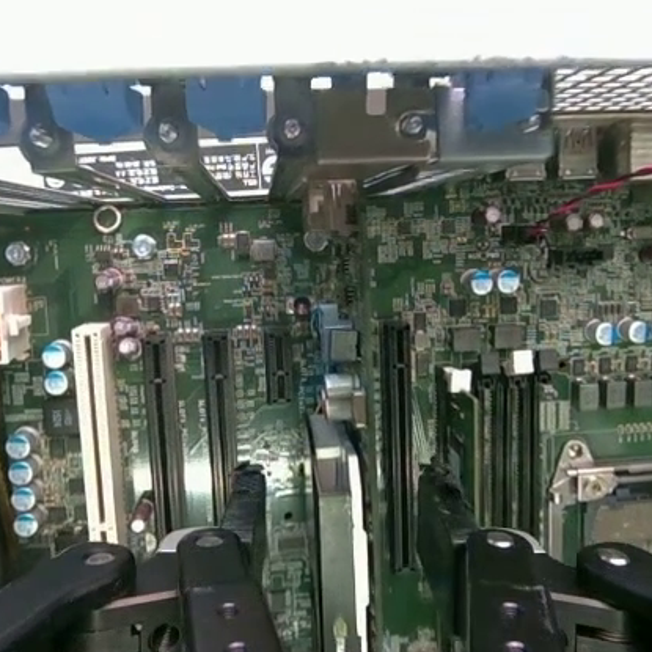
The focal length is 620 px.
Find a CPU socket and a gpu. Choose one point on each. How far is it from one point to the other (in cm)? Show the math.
CPU socket: pixel (643, 486), depth ≈ 23.0 cm
Gpu: pixel (336, 516), depth ≈ 15.1 cm
Gap across the image ≈ 11.9 cm
Depth gap = 23.0 − 15.1 = 7.9 cm
Straight-line distance = √(gap across the image² + depth gap²) = √(11.9² + 7.9²) = 14.3 cm
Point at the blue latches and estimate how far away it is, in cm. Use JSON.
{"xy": [95, 107], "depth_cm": 8.9}
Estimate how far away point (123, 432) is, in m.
0.213
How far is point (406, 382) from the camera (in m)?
0.212
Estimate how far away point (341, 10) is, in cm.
6.2
